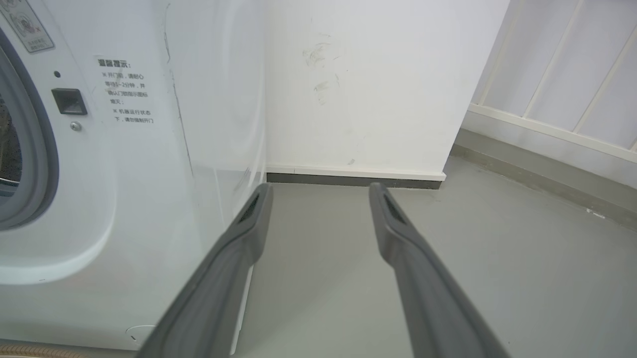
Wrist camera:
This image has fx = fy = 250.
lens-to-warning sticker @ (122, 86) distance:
18.0cm.
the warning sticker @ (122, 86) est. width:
3.8cm.
